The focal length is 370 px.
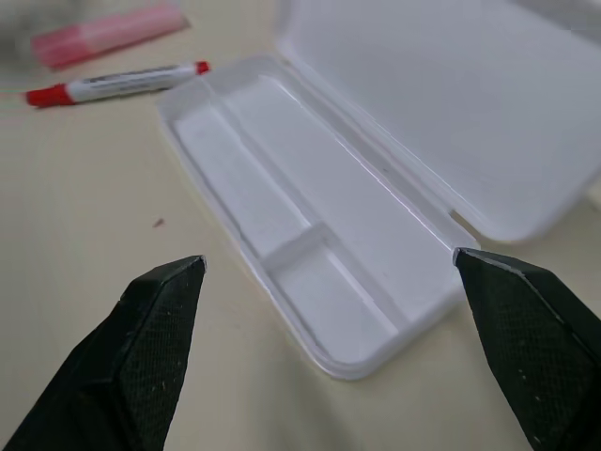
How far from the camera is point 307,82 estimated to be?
24.2cm

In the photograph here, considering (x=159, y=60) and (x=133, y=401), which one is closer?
(x=133, y=401)

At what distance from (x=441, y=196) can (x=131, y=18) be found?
266mm

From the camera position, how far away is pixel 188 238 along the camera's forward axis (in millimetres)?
188

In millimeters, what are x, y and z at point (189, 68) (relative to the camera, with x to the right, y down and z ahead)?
(-73, -107, 250)

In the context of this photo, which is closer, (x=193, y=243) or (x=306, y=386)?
(x=306, y=386)

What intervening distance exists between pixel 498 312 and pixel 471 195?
0.12m

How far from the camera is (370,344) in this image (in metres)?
0.15

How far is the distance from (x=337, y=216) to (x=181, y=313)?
0.386 feet

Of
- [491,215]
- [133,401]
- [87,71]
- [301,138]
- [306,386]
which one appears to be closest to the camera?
[133,401]

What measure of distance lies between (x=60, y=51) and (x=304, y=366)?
0.28 metres

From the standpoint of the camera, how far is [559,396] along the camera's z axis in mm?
63

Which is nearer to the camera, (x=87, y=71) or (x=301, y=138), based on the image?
(x=301, y=138)

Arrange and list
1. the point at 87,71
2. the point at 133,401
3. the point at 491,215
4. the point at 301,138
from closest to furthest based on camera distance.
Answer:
the point at 133,401, the point at 491,215, the point at 301,138, the point at 87,71

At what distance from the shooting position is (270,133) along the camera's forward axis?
22.0 cm

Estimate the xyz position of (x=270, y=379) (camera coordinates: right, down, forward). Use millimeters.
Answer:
(-10, 64, 153)

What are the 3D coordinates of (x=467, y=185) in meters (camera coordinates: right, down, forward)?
(0.087, -0.020, 0.187)

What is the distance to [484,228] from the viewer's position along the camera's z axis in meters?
0.18

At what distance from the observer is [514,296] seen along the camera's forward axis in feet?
0.25

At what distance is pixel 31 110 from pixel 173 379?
263 millimetres

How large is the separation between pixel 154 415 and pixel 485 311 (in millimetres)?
75

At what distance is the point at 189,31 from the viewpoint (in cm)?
28.5

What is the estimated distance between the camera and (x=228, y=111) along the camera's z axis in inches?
8.99
